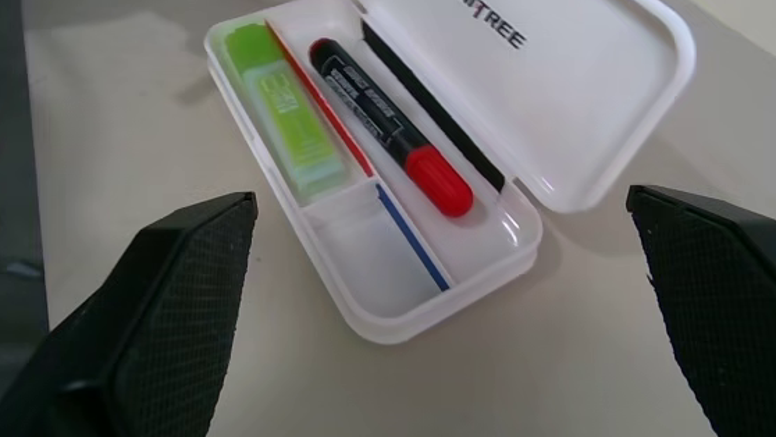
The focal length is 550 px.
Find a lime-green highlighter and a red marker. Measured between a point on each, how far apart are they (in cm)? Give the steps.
Lime-green highlighter: pixel (313, 166), depth ≈ 23.8 cm
Red marker: pixel (424, 163), depth ≈ 23.4 cm
Difference across the image ≈ 4.8 cm
Depth difference = 23.8 - 23.4 = 0.4 cm
Distance = sqrt(difference across the image^2 + depth difference^2) = sqrt(4.8^2 + 0.4^2) = 4.8 cm
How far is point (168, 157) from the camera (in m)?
0.254
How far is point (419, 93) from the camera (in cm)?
26.8
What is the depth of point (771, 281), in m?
0.065
